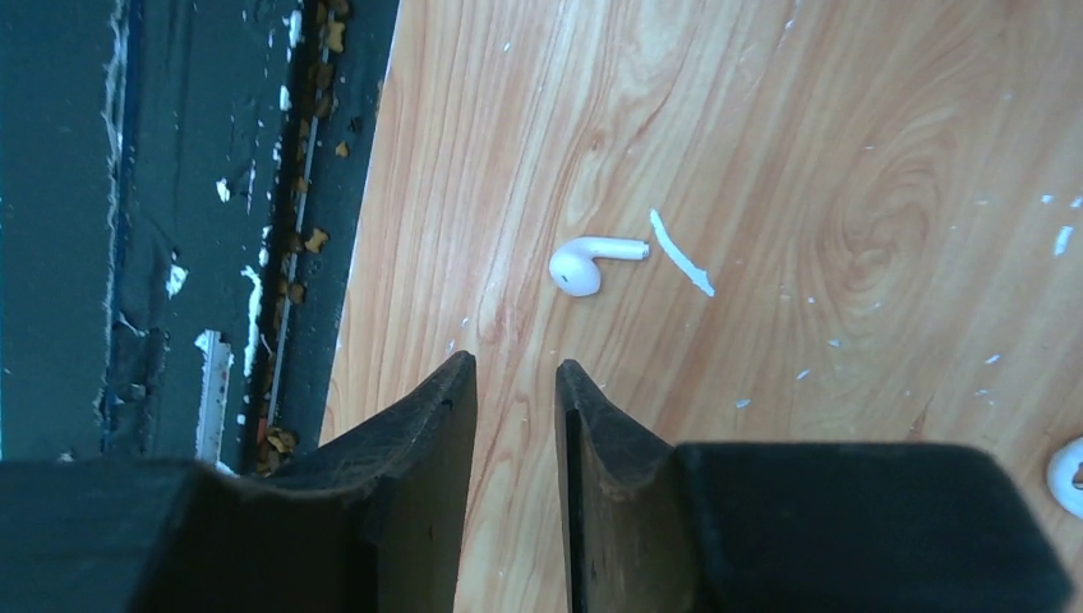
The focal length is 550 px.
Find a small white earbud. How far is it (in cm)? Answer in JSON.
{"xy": [574, 268], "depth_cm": 18.3}
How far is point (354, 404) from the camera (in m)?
0.213
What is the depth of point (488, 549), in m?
0.217
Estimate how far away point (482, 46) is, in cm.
17.5
